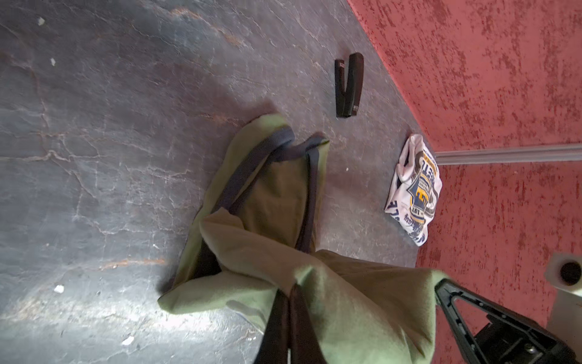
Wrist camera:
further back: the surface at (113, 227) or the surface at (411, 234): the surface at (411, 234)
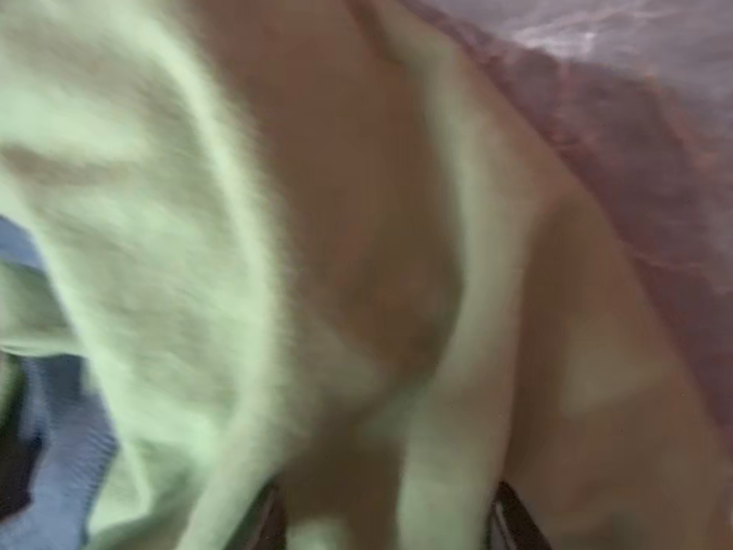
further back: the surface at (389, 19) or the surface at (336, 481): the surface at (389, 19)
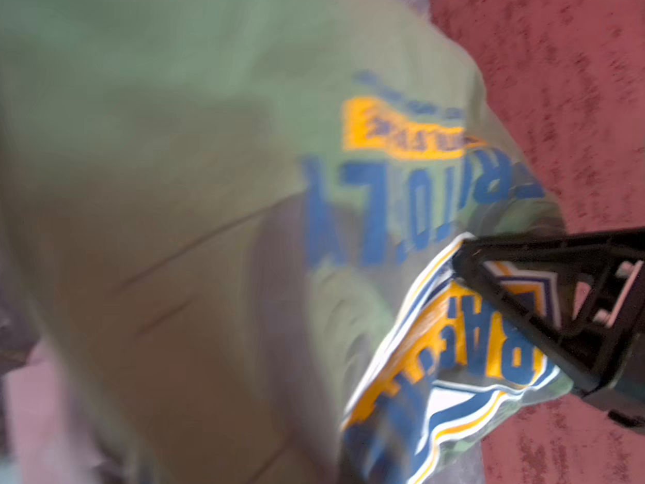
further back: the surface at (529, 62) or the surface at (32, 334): the surface at (529, 62)
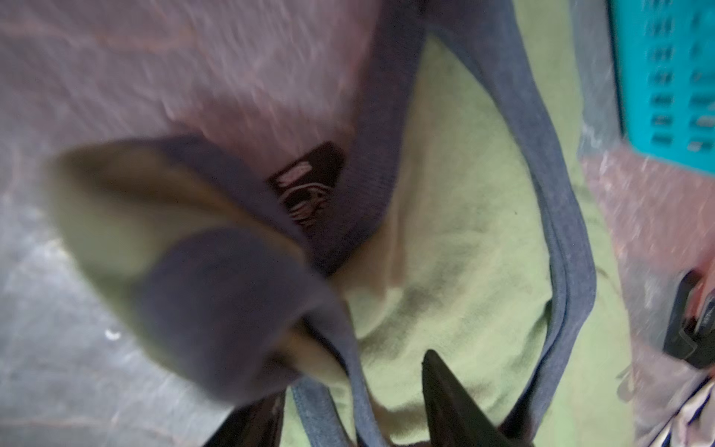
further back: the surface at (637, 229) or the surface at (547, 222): the surface at (637, 229)
